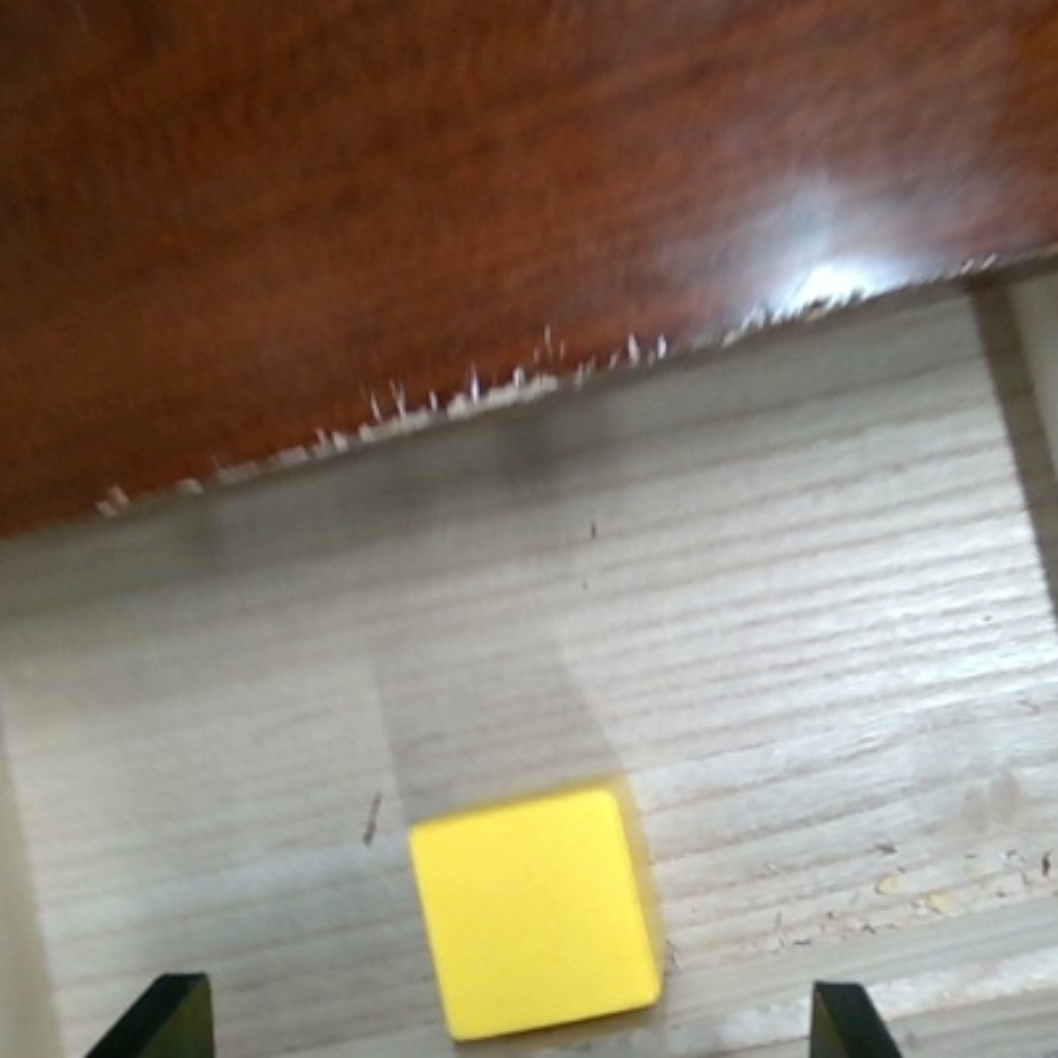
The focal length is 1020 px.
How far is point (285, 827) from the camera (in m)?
0.285
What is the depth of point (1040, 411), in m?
0.269
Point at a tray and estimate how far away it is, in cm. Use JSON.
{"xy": [848, 688], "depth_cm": 27.2}
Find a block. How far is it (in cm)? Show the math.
Position in the image: (527, 911)
Endpoints: (516, 800), (564, 1024)
Size in pixels = √((564 - 516)² + (1024 - 800)²) = 229 px
True size ≈ 5.1 cm
Distance = focal length × true size / size in pixels = 1020 × 5.1 / 229 = 22.7 cm
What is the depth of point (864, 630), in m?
0.273
